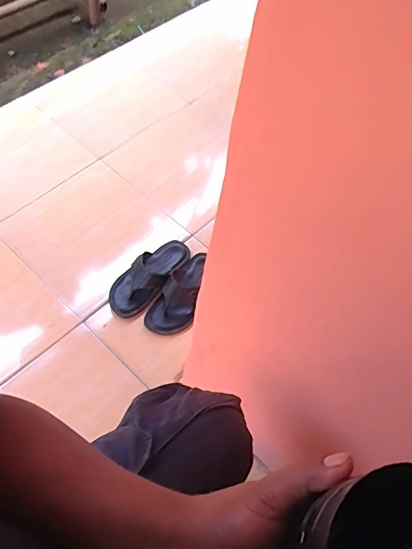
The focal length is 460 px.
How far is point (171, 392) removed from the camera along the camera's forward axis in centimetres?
66.9

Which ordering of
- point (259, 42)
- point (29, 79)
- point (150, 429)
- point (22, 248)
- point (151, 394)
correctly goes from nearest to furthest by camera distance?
point (259, 42) → point (150, 429) → point (151, 394) → point (22, 248) → point (29, 79)

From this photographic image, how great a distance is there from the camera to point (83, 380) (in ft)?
3.375

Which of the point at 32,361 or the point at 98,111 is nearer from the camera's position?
the point at 32,361

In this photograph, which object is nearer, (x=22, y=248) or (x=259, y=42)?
(x=259, y=42)

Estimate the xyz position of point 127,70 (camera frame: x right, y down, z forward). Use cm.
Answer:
(-26.8, -68.4, 159.3)

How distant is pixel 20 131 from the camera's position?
4.658 ft

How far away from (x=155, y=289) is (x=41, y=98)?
31.22 inches

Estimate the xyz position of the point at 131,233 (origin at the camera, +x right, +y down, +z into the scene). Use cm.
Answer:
(-21.1, -11.3, 129.2)

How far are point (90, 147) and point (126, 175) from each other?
0.617 ft

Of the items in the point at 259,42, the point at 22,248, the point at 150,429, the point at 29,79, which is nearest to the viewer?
the point at 259,42

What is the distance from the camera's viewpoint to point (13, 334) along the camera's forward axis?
108.4 centimetres

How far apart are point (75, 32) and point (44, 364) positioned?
197.8 centimetres

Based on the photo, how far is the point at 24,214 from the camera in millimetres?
1301

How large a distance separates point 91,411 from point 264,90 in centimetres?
78.9

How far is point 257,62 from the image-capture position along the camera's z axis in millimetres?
393

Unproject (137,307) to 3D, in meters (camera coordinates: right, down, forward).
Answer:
(-0.176, 0.084, 1.154)

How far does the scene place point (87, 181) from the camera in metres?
1.355

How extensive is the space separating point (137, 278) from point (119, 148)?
0.500 metres

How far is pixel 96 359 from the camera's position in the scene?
107.2 centimetres

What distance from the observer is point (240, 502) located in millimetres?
286

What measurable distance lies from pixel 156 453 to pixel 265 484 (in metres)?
0.267
